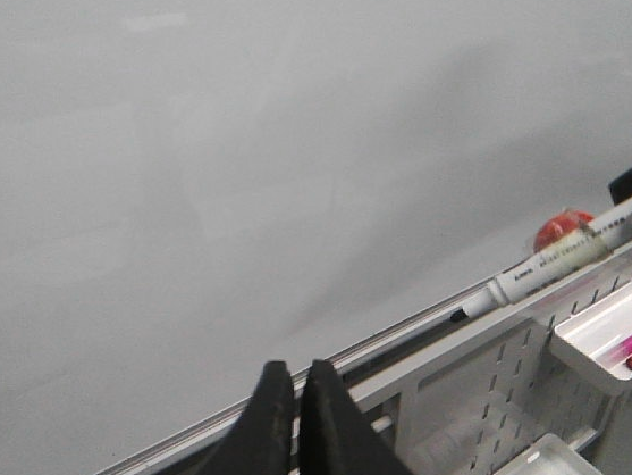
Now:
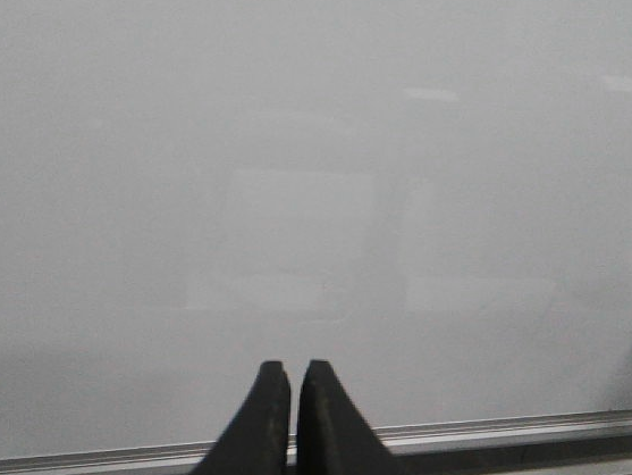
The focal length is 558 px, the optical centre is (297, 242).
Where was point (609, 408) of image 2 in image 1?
[374, 333]
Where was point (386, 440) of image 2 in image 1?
[165, 456]
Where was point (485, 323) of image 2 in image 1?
[230, 317]
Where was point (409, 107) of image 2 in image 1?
[48, 139]
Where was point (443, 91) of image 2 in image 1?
[86, 109]
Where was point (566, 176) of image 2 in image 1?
[267, 155]
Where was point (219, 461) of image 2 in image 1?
on the gripper
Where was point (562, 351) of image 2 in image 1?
[316, 307]
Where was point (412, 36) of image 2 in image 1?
[14, 57]
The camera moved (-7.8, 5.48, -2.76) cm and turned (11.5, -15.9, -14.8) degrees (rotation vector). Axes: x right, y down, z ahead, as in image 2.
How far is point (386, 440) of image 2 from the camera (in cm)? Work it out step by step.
Match in image 1: (165, 456)
Lens distortion: small
Corrected for the turn = (165, 456) rotated by (-11.5, 15.9, 14.8) degrees = (248, 559)
Disparity in x = 248 - 386 = -138 px
Pixels from centre = 248 - 297 = -49 px
Depth = (focal length · move right - pixels from centre · move ahead) / disparity = (558 · (-7.8) - (-49) · (-2.76)) / (-138) = (-4352.4 - 135.24) / (-138) = -4487.64 / (-138) = 32.5 cm
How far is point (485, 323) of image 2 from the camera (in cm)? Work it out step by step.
Match in image 1: (230, 317)
Lens distortion: small
Corrected for the turn = (230, 317) rotated by (-11.5, 15.9, 14.8) degrees = (352, 435)
Disparity in x = 352 - 485 = -133 px
Pixels from centre = 352 - 297 = 55 px
Depth = (focal length · move right - pixels from centre · move ahead) / disparity = (558 · (-7.8) - 55 · (-2.76)) / (-133) = (-4352.4 - (-151.8)) / (-133) = -4200.6 / (-133) = 31.6 cm
